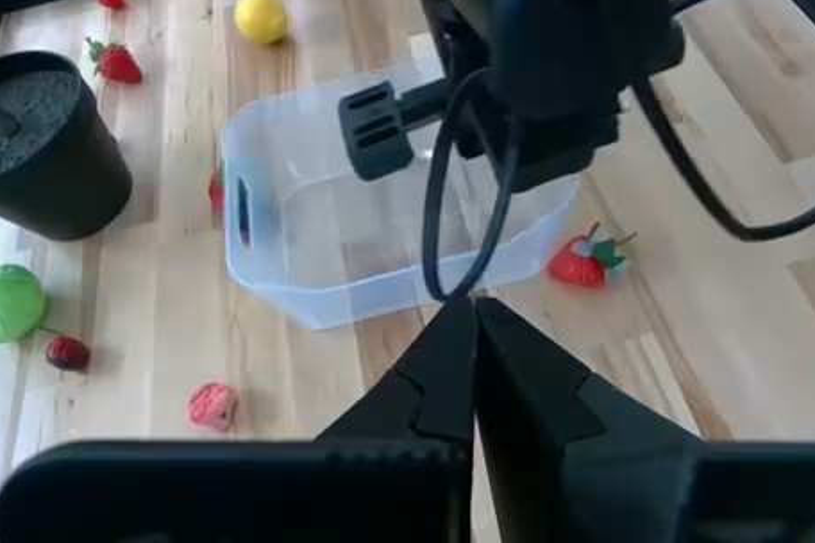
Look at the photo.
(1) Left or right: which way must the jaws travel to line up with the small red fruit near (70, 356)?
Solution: left
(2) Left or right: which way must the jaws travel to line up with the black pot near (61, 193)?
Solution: left
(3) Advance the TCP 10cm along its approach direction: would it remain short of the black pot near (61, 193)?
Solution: yep
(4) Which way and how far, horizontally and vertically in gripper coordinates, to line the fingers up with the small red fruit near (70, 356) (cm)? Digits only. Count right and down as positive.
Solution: (-23.9, 14.5)
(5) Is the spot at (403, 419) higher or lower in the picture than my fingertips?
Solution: lower
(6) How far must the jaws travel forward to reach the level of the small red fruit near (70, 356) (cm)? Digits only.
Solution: 21.6
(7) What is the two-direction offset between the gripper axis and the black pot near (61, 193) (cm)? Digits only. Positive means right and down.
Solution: (-25.8, 5.5)
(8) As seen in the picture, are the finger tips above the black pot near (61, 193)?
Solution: nope
